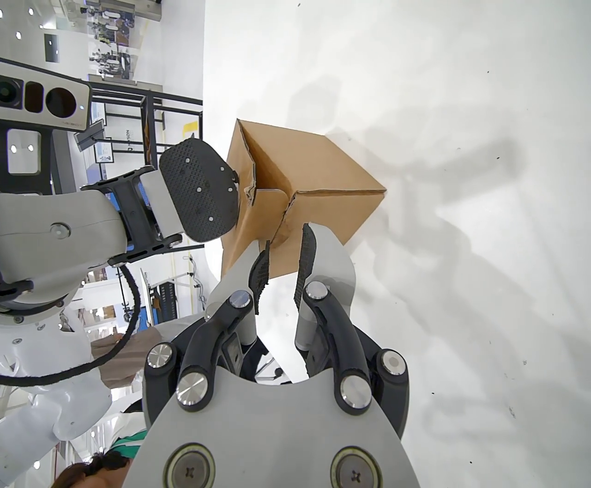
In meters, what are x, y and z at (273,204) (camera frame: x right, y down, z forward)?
(-0.005, -0.019, 0.117)

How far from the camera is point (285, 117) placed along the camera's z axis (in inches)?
8.80

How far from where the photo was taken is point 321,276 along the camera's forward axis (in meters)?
0.087

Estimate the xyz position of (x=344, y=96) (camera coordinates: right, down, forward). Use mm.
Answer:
(47, -110, 162)

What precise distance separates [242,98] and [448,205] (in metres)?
0.284

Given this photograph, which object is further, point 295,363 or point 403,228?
point 295,363

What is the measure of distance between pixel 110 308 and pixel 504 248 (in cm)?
484.5

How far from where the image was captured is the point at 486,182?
0.101 metres

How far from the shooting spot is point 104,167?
10.078ft

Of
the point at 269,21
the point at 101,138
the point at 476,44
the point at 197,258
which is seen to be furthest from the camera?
the point at 197,258

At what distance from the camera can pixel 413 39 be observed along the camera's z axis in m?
0.117

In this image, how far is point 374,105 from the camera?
144 millimetres

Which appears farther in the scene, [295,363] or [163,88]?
[163,88]

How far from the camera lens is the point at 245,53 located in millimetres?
271

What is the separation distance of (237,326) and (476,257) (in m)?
0.123

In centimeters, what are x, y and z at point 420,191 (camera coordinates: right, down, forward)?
(8.3, -3.0, 12.8)

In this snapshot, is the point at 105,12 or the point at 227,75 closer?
the point at 227,75

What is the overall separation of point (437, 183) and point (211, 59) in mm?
417

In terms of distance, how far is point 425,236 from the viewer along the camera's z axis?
13.0 cm

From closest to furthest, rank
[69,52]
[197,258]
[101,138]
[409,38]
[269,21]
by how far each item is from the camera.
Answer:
1. [409,38]
2. [269,21]
3. [101,138]
4. [197,258]
5. [69,52]

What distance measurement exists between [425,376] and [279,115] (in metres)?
0.260

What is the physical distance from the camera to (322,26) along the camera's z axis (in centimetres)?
16.8

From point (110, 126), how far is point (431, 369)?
4.132 meters
